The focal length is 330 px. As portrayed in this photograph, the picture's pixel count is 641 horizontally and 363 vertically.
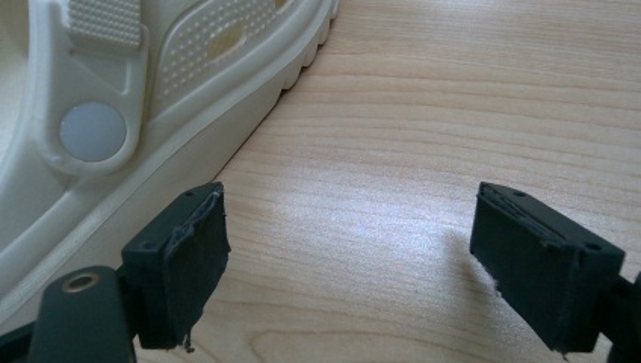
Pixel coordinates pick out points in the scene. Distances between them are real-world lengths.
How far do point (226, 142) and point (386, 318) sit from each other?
8.9 centimetres

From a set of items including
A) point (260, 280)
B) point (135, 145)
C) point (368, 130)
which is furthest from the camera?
point (368, 130)

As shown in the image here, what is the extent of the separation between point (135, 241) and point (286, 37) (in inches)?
4.10

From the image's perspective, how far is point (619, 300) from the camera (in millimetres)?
58

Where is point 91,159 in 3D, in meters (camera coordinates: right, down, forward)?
(-0.061, -0.006, 0.087)

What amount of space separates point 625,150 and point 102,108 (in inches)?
6.77

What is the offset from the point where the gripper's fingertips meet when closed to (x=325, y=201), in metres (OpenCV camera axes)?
(-0.007, 0.002, 0.016)

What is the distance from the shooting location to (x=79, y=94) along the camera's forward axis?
0.264ft

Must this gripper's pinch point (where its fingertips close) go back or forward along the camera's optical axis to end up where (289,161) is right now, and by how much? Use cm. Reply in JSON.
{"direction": "forward", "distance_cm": 2.7}

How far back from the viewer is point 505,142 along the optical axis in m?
0.128

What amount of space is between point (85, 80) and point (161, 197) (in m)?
0.046

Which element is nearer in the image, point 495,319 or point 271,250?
point 495,319

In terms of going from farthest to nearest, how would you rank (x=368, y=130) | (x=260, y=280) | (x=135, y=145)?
(x=368, y=130) > (x=260, y=280) > (x=135, y=145)

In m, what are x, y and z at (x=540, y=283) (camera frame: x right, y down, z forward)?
(0.045, 0.021, 0.067)

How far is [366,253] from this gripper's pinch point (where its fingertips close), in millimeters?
22

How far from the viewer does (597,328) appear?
6.2 centimetres

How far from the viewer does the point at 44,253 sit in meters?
0.089

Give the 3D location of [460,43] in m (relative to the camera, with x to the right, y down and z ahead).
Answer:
(0.066, -0.064, 0.153)

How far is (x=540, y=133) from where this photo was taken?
127 mm

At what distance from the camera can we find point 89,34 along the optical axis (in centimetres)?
7.7

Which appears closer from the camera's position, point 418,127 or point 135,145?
point 135,145

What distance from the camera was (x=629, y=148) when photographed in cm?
11.9

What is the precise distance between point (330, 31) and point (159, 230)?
0.139 m

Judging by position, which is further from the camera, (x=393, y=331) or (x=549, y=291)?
(x=393, y=331)

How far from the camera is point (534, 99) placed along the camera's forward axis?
0.439 ft

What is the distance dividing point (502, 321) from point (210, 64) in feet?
0.418

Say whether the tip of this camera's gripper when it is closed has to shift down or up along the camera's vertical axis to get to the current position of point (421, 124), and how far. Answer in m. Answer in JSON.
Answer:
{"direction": "up", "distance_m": 0.030}
